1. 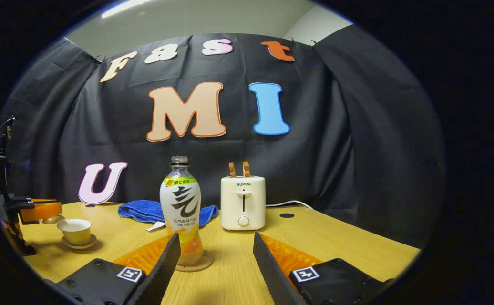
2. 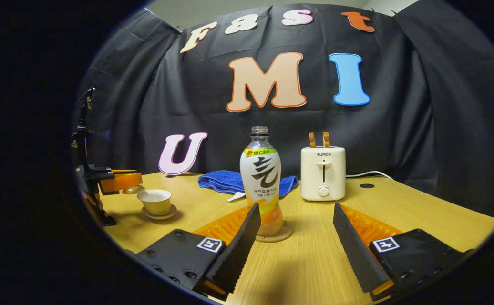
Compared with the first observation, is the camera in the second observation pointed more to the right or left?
Left.
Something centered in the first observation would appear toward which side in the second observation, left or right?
Right.
